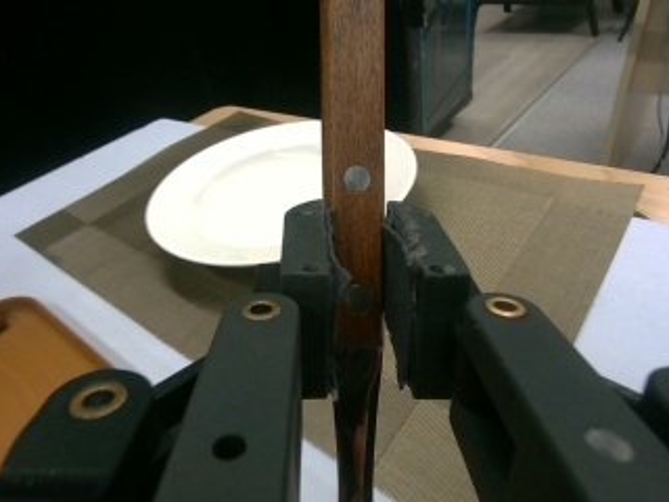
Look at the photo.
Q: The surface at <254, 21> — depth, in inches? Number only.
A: 48.4
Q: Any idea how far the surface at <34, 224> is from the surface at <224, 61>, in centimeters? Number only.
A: 92.9
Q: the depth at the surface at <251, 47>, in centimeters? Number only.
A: 125.4
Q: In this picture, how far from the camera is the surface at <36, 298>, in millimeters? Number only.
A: 341
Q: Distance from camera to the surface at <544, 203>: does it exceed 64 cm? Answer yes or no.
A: no
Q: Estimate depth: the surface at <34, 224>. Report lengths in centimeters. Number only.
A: 43.2
